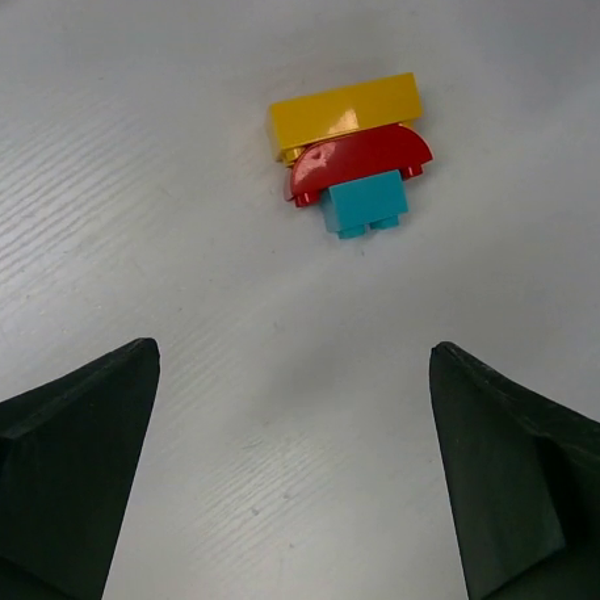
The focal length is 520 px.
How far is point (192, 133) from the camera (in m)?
0.233
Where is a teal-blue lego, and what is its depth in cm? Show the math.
Pixel: (373, 200)
Edge pixels: (358, 179), (370, 227)
Size in the image = √((370 − 358)² + (227 − 179)²) = 49 px
Actual size ≈ 2.1 cm
Distance from the camera = focal length × actual size ÷ size in the image = 520 × 2.1 ÷ 49 = 22.3 cm
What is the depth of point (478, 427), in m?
0.104
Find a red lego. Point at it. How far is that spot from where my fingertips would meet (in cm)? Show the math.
Where the fingertips would meet: pixel (289, 351), depth ≈ 14.9 cm
Red lego: pixel (370, 152), depth ≈ 21.4 cm
Forward = object depth − fingertip depth = 21.4 − 14.9 = 6.5 cm
Right of the fingertips ≈ 3.2 cm
Down from the fingertips ≈ -7.5 cm
Straight-line distance = √(forward² + right² + down²) = √(6.5² + 3.2² + (-7.5)²) = 10.4 cm
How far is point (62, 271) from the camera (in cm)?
23.1
